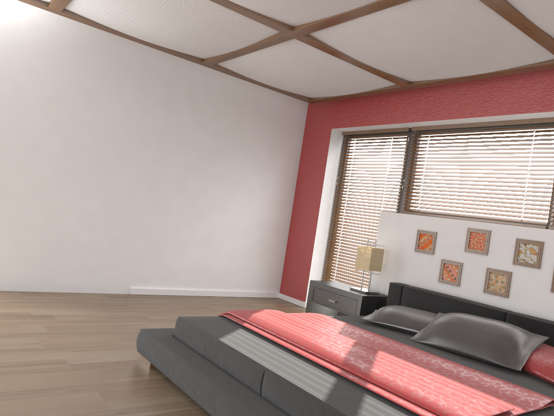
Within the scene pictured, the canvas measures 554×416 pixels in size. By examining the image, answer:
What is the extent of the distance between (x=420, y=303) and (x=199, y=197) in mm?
2532

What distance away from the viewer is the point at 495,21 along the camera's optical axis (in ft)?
9.56

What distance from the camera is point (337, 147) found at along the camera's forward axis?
18.6ft

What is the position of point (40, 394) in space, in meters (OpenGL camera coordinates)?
(-1.11, -0.87, -2.25)

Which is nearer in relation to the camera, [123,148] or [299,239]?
[123,148]

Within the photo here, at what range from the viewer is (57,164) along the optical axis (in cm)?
432

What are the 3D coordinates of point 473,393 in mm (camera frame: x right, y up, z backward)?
(855, -808, -2092)

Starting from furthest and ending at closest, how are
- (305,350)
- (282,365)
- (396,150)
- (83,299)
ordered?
(396,150) → (83,299) → (305,350) → (282,365)

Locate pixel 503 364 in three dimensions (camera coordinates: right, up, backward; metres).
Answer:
(1.31, -0.90, -2.77)

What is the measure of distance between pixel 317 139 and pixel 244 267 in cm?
176

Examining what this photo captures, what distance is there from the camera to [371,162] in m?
5.35

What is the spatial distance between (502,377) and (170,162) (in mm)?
3591

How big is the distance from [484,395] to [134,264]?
3601mm

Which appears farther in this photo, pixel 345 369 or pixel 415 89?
pixel 415 89

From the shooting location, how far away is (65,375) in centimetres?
252

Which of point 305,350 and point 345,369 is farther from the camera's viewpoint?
point 305,350

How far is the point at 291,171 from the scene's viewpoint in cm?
593

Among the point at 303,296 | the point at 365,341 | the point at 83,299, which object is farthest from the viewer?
the point at 303,296

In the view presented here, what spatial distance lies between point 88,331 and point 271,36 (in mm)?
2580

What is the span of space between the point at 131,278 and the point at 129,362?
2040mm

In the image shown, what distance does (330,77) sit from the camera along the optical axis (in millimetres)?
4419

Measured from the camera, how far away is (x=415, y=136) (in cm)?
487

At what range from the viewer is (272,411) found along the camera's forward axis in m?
2.00
